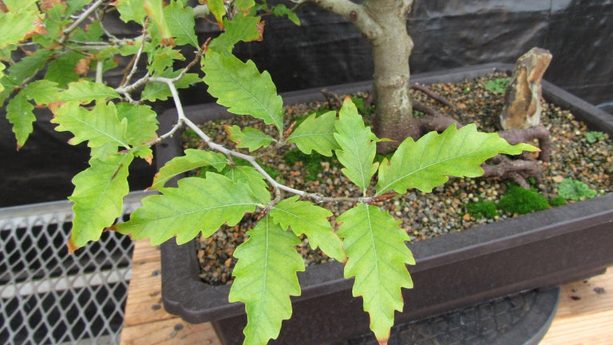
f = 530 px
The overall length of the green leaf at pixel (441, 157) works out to 0.08 m.
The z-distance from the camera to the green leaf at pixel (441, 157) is 0.28 m.
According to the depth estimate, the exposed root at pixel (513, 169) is 0.41 m from the camera.
